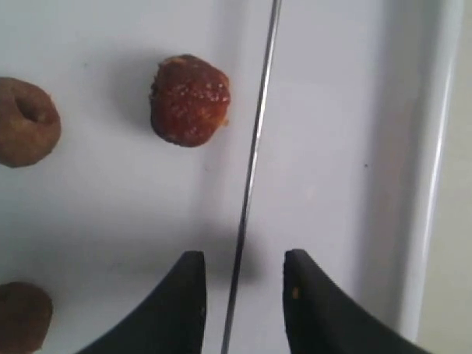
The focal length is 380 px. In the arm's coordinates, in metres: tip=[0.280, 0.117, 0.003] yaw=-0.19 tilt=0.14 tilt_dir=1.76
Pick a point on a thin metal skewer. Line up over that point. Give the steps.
Thin metal skewer: at (239, 253)
Going straight down, the gripper lands at: (247, 260)
Gap right in the picture ≈ -0.004 m
Gap up in the picture ≈ 0.002 m
Picture right, in the arm's axes = (cos(yaw), sin(yaw)) = (cos(-0.19), sin(-0.19)) = (0.982, -0.189)
Picture up, in the arm's axes = (-sin(yaw), cos(yaw)) = (0.189, 0.982)
Move = gap right * picture right + gap up * picture up = -0.004 * (0.982, -0.189) + 0.002 * (0.189, 0.982) = (-0.004, 0.003) m
New position = tip + move = (0.280, 0.117) + (-0.004, 0.003) = (0.276, 0.120) m
Length of the move = sqrt((-0.004)^2 + 0.003^2) = 0.005 m
Lined up before the move (within 0.02 m)? 0.005 < 0.02, so yes
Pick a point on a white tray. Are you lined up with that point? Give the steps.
White tray: at (92, 222)
Going straight down, the gripper lands at: (247, 260)
Gap right in the picture ≈ -0.054 m
Gap up in the picture ≈ 0.011 m
Picture right, in the arm's axes = (cos(yaw), sin(yaw)) = (cos(-0.19), sin(-0.19)) = (0.982, -0.189)
Picture up, in the arm's axes = (-sin(yaw), cos(yaw)) = (0.189, 0.982)
Move = gap right * picture right + gap up * picture up = -0.054 * (0.982, -0.189) + 0.011 * (0.189, 0.982) = (-0.051, 0.021) m
New position = tip + move = (0.280, 0.117) + (-0.051, 0.021) = (0.229, 0.138) m
Length of the move = sqrt((-0.051)^2 + 0.021^2) = 0.055 m
Lined up (within 0.02 m)? 0.055 >= 0.02, so no
